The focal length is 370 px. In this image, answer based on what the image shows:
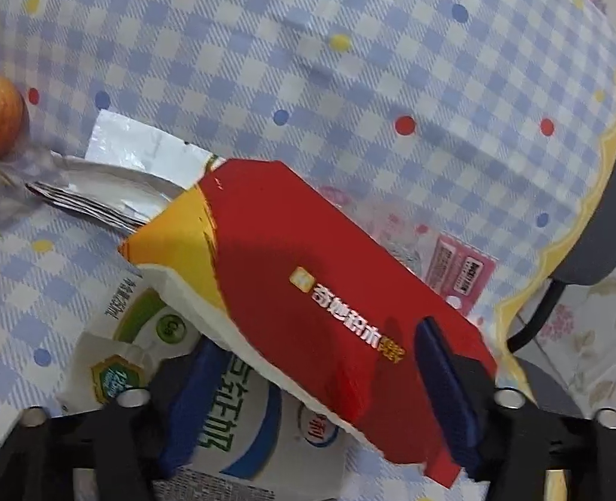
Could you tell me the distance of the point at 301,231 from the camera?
0.459 ft

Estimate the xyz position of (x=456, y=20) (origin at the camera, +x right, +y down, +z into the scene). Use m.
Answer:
(0.106, -0.164, 0.213)

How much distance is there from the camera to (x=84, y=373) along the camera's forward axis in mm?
104

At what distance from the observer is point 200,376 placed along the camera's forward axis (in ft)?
0.289

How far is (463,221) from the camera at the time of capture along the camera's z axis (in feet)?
0.945

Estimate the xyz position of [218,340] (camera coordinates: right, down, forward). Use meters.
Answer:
(-0.027, 0.027, 0.107)

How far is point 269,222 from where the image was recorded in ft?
0.444

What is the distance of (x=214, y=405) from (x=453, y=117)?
0.783 ft

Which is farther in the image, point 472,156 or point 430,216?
point 430,216

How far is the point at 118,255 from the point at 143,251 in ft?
0.369

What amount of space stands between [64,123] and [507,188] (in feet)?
1.185

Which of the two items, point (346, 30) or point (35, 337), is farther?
point (346, 30)

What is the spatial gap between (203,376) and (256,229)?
0.190ft

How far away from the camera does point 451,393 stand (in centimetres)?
8.4

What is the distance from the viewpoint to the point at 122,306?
12.9 cm

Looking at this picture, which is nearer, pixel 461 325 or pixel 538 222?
pixel 461 325

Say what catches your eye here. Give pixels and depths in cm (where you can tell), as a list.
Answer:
- milk carton [228,436]: 11.9 cm
- flattened silver foil packet [120,184]: 22.1 cm
- checked cloth [317,64]: 22.5 cm
- clear pink-labelled wrapper [461,268]

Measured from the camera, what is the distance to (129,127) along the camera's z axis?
23.0 centimetres
